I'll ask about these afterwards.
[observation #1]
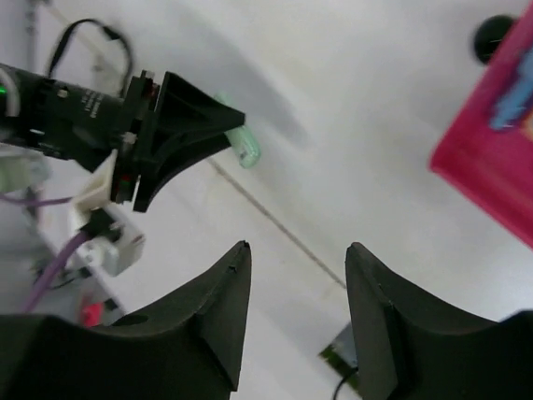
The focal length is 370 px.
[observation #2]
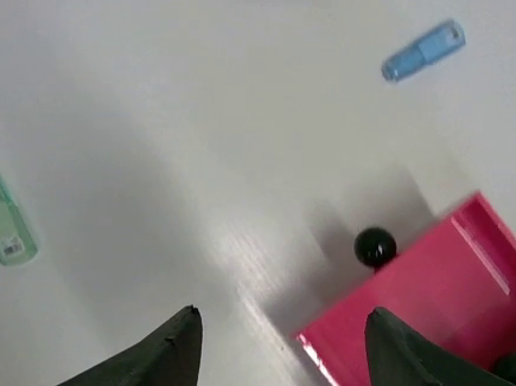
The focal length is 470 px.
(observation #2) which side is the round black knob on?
right
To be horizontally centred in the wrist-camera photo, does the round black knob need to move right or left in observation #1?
left
